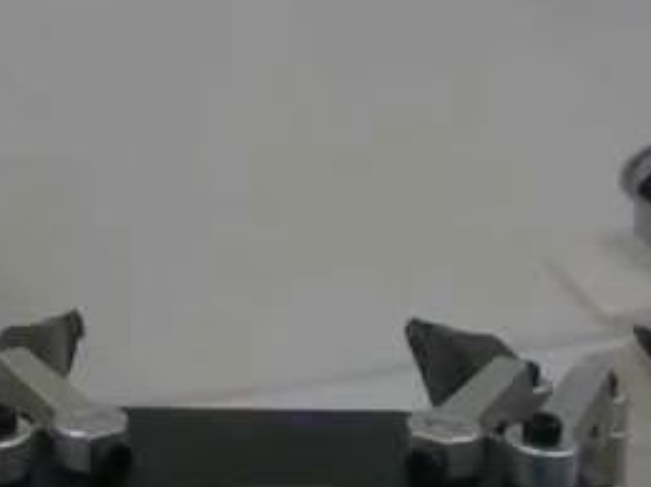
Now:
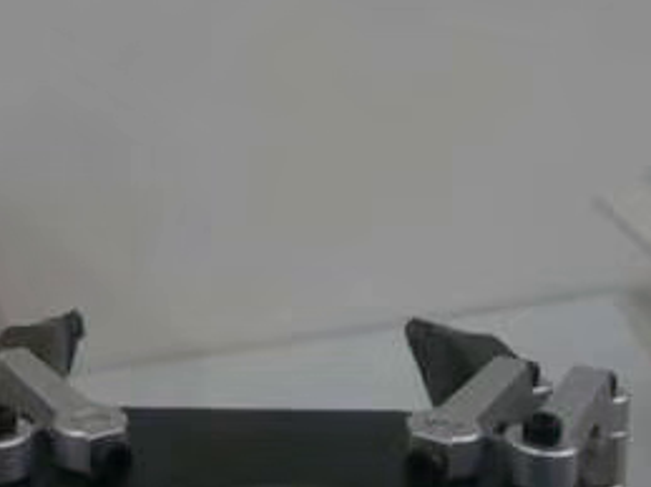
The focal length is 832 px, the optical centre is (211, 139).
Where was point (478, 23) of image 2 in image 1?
[441, 77]
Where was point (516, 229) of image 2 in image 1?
[479, 281]
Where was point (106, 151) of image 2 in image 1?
[70, 201]
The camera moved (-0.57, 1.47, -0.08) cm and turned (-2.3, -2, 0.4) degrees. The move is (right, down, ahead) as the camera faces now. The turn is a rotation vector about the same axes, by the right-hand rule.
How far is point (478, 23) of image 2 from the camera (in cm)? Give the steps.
In image 1: (441, 77)
Lens distortion: small
With the camera's turn undone = (441, 77) rotated by (2.3, 2, -0.4) degrees = (473, 41)
Parallax in y = 41 − 23 = 18 px
Pixels from centre = 41 − 139 = -98 px
Depth = (focal length × move down − pixels from centre × move ahead) ÷ parallax = (832 × 1.47 − (-98) × (-0.08)) ÷ 18 = (1223.04 − 7.84) ÷ 18 = 1215.2 ÷ 18 = 67.5 cm
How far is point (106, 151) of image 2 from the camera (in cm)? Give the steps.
In image 1: (70, 201)
Lens distortion: small
With the camera's turn undone = (70, 201) rotated by (2.3, 2, -0.4) degrees = (100, 168)
Parallax in y = 168 − 151 = 17 px
Pixels from centre = 168 − 139 = 29 px
Depth = (focal length × move down − pixels from centre × move ahead) ÷ parallax = (832 × 1.47 − 29 × (-0.08)) ÷ 17 = (1223.04 − (-2.32)) ÷ 17 = 1225.36 ÷ 17 = 72.1 cm
